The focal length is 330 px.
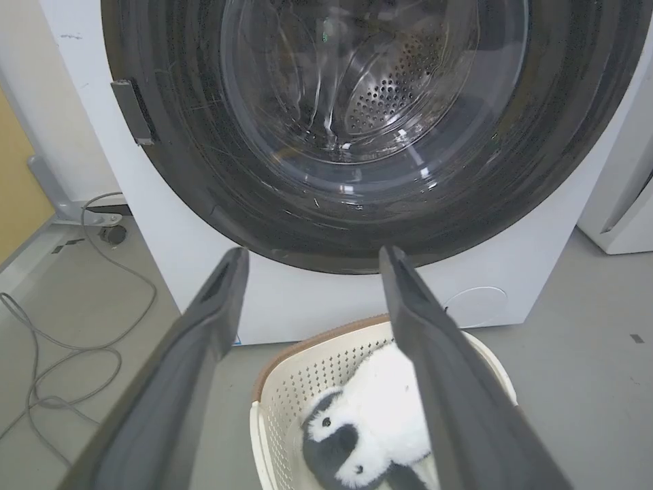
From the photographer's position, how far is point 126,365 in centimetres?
64.0

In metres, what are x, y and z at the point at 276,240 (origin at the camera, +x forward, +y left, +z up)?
(0.418, 0.064, 0.005)

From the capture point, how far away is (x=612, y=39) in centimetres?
28.5

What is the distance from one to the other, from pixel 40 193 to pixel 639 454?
4.612ft

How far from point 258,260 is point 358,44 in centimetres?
30.5

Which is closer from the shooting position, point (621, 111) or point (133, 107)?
point (133, 107)

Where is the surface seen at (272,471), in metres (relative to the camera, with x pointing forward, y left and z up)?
(0.358, 0.059, -0.245)

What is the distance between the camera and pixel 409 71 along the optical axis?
369 millimetres

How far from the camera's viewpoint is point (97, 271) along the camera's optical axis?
863mm

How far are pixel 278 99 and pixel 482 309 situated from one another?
48.2 cm

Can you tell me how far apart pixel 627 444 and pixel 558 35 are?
578 millimetres

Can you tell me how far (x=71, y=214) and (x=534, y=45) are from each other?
1.161 m

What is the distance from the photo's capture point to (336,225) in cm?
41.8

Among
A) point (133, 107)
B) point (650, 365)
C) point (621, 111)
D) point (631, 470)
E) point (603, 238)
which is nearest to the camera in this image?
point (133, 107)

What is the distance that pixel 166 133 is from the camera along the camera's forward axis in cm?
33.1

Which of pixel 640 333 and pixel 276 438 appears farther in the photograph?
pixel 640 333

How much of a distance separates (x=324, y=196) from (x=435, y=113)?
169mm

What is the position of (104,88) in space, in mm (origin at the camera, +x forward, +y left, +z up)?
(320, 225, 159)

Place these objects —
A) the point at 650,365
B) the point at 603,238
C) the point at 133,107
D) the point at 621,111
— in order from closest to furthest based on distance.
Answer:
the point at 133,107, the point at 621,111, the point at 650,365, the point at 603,238

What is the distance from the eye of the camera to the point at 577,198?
0.442 meters

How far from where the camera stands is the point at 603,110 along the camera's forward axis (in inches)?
12.70

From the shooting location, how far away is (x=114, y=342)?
0.682 metres

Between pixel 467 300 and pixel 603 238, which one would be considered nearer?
pixel 467 300
